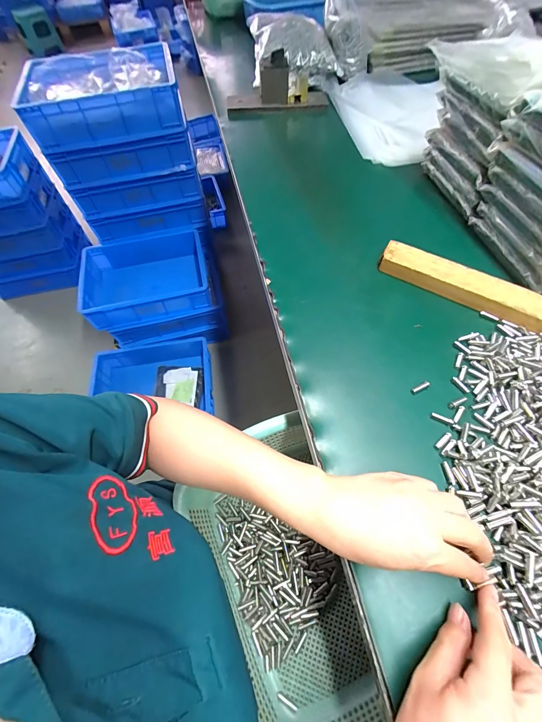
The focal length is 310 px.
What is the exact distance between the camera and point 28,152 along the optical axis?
1150 millimetres

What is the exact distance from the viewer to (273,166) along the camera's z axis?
0.564 metres

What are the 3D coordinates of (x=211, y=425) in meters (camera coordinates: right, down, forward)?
(-0.057, 0.063, 0.302)

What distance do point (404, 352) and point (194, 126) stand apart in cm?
216.6

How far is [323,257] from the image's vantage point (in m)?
0.449

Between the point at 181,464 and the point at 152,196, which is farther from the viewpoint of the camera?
the point at 152,196

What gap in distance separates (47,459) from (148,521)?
0.075 m

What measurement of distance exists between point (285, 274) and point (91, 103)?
782 millimetres

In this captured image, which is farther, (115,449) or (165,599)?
(115,449)

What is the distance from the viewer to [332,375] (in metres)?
0.347

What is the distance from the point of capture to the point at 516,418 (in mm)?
310

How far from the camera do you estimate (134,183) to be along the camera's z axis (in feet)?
3.217

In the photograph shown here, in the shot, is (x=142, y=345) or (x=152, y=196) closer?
(x=152, y=196)

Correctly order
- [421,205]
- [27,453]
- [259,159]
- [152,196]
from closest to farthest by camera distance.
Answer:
[27,453] → [421,205] → [259,159] → [152,196]

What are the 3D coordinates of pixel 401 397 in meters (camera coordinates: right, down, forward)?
(0.141, 0.039, 0.336)

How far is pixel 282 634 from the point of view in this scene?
1.129ft

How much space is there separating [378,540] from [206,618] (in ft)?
0.409

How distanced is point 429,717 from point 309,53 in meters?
0.934

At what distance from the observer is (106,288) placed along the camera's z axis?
3.519ft

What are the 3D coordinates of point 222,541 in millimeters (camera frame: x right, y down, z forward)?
(-62, 230, 398)

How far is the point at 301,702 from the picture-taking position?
0.318m

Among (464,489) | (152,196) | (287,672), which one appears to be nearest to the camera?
(464,489)

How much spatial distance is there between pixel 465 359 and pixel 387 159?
401 millimetres
